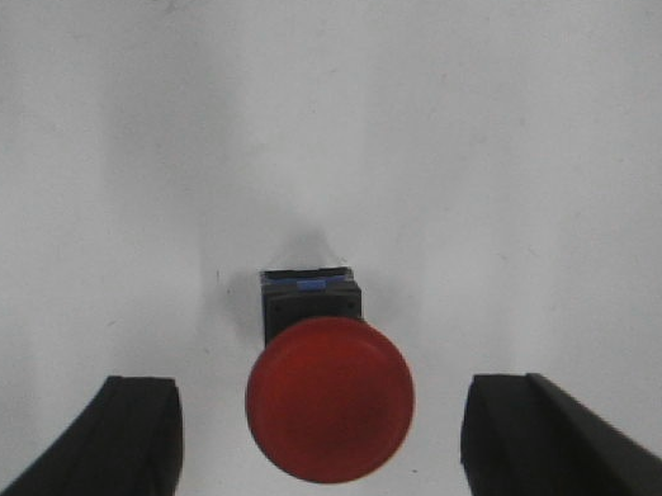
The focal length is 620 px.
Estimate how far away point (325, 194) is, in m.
0.21
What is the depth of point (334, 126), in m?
0.20
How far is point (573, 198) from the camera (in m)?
0.22
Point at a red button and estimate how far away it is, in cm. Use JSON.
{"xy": [331, 392], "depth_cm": 14.3}
